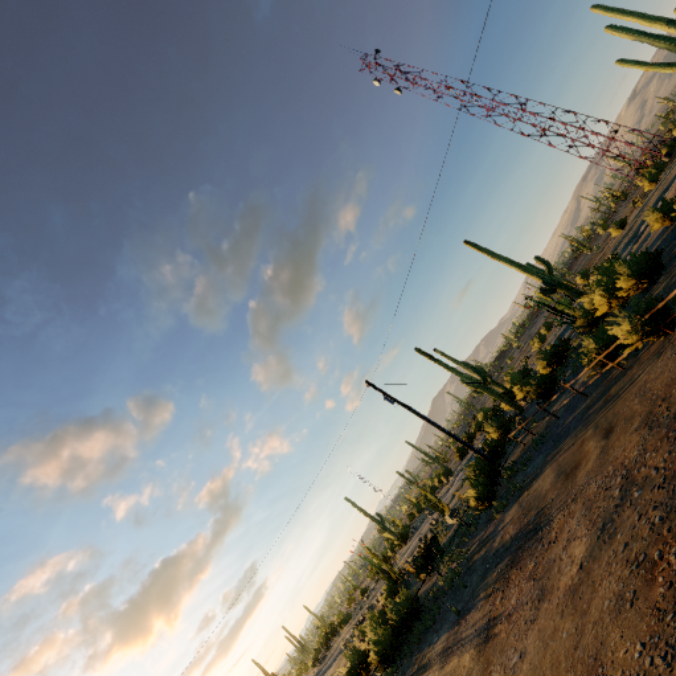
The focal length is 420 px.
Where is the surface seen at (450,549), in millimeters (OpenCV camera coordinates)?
(5739, 10876, 21181)

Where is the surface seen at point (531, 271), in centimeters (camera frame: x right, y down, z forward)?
(1208, -400, 2712)

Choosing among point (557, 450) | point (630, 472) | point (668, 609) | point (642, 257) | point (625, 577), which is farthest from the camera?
point (642, 257)

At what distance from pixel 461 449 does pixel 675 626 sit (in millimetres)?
58559

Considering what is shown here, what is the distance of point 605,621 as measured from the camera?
6.11m

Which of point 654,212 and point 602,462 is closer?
point 602,462

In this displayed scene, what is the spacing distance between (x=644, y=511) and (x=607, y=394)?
8513 mm

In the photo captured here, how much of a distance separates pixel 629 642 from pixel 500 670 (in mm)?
4123

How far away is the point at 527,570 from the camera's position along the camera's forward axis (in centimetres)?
1065

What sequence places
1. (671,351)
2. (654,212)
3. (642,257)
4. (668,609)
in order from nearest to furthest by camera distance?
(668,609) < (671,351) < (642,257) < (654,212)

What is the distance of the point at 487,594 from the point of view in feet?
40.9

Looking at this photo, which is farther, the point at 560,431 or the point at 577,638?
the point at 560,431

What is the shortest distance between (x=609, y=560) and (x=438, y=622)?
11.0 m

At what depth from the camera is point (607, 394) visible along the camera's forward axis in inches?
576

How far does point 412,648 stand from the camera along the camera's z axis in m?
16.9

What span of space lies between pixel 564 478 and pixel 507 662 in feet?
20.7

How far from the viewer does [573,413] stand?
17219 mm

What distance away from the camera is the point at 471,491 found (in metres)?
20.5

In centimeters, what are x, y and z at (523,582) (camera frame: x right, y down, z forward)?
(460, 612, 1032)

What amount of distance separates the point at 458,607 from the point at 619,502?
8835 mm

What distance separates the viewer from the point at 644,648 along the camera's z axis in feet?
16.6

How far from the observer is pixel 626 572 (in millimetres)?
6406

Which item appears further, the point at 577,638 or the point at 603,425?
the point at 603,425
